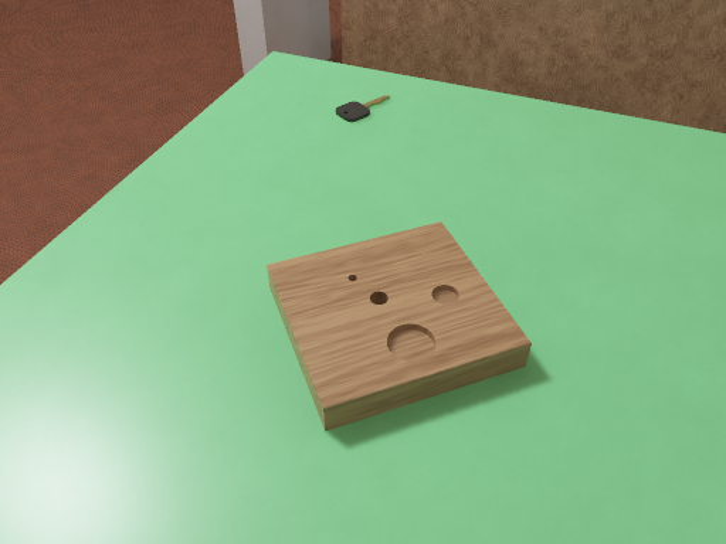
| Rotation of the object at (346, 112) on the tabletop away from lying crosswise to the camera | 39° |
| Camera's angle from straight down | 47° |
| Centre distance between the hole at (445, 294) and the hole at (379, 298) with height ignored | 3.9 cm |
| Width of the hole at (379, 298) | 1.1 cm |
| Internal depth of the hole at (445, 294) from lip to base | 0.4 cm |
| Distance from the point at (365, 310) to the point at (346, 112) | 25.8 cm |
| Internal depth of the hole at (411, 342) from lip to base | 0.5 cm |
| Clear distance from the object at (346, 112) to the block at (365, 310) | 17.3 cm |
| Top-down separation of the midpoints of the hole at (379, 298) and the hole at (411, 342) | 3.8 cm |
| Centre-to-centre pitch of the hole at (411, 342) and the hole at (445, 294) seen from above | 4.3 cm |
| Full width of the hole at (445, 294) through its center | 1.6 cm |
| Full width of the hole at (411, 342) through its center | 2.7 cm |
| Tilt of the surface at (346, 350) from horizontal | 0° |
